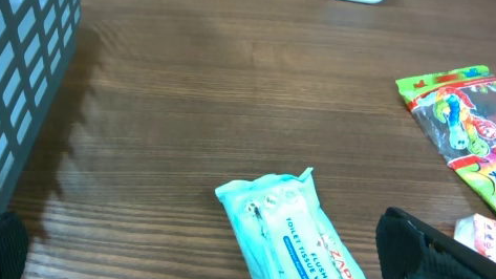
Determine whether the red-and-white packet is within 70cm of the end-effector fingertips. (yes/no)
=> yes
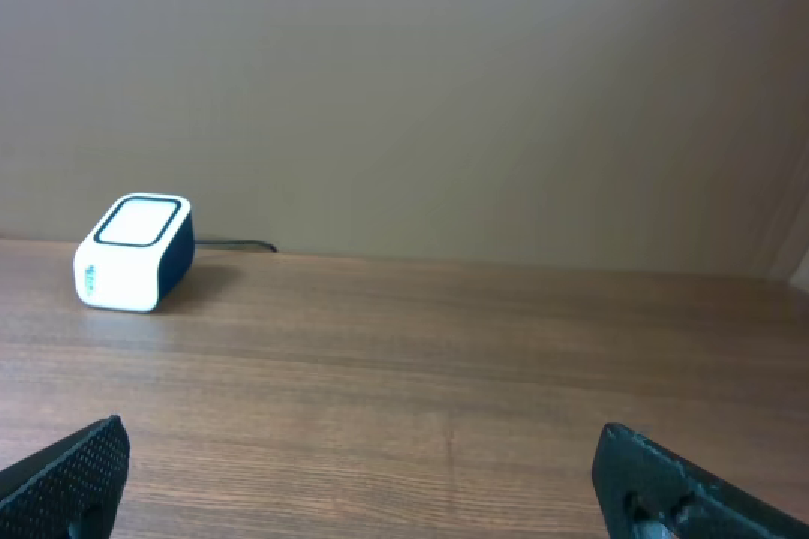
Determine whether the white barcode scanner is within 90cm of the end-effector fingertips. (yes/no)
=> yes
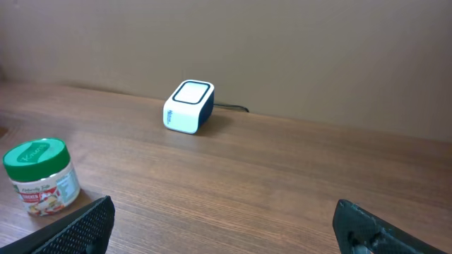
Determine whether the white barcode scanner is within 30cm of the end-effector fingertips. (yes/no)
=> no
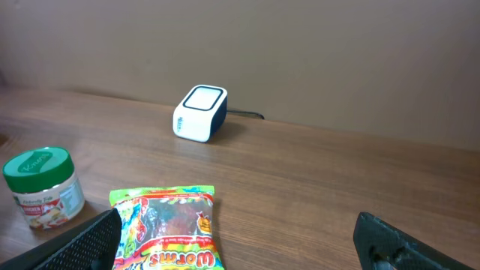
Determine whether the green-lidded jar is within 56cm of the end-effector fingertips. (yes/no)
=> yes
